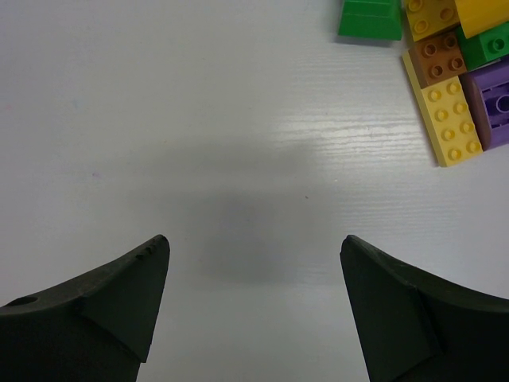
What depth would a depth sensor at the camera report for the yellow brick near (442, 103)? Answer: About 0.239 metres
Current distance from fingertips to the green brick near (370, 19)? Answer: About 0.184 metres
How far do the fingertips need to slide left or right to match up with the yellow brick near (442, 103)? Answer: 0.145 metres to the right
